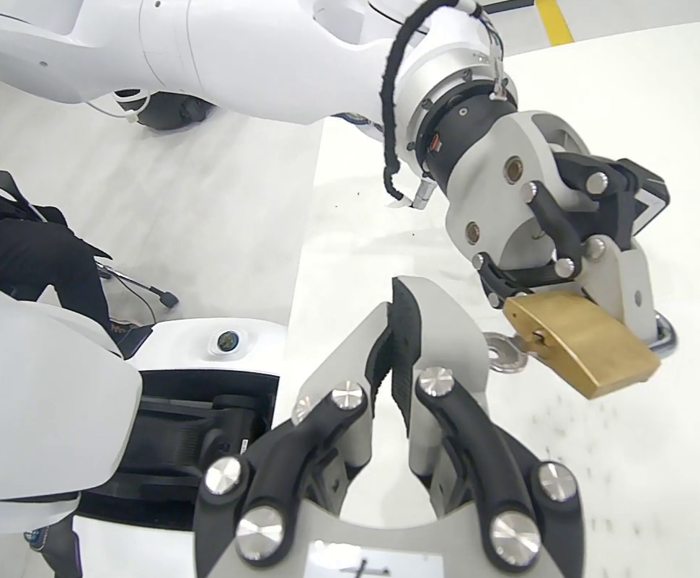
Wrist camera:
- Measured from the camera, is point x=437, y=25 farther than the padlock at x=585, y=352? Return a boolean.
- true
